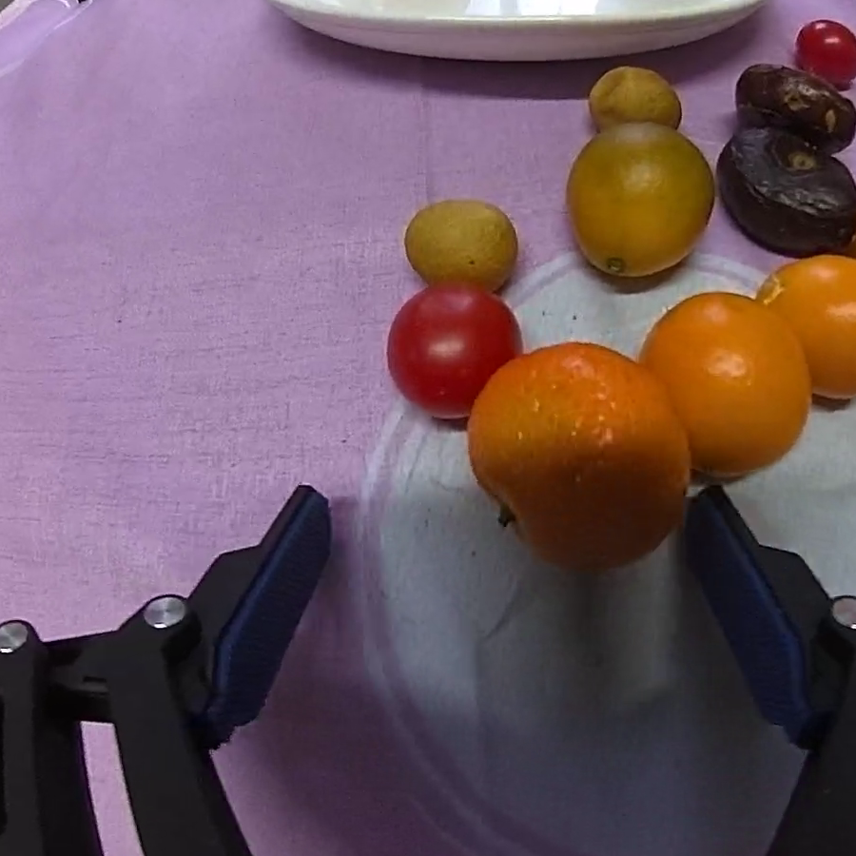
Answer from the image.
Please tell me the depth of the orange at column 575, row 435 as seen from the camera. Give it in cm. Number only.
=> 9.2
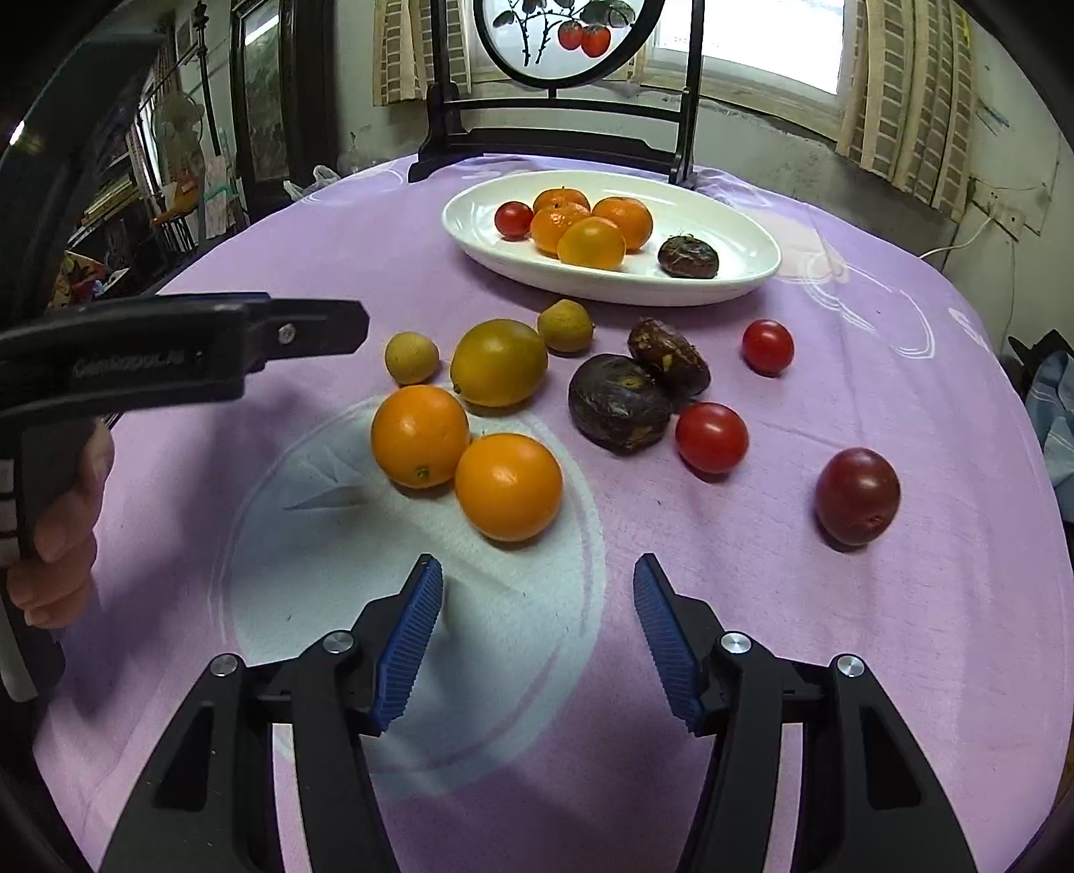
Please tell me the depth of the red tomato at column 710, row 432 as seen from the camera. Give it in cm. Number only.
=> 14.9
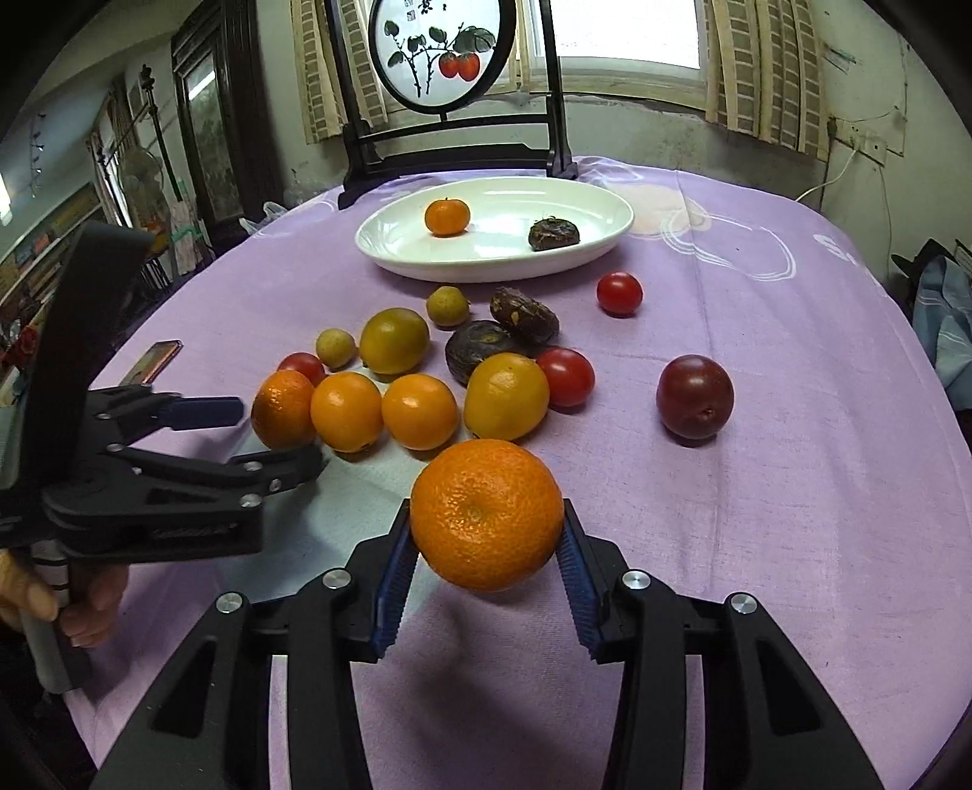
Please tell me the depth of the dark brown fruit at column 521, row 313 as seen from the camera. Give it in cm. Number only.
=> 19.1
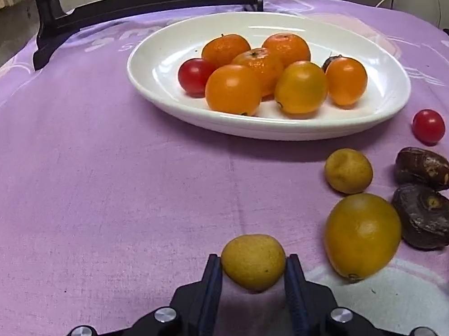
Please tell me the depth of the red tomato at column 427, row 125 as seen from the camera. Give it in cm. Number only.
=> 19.2
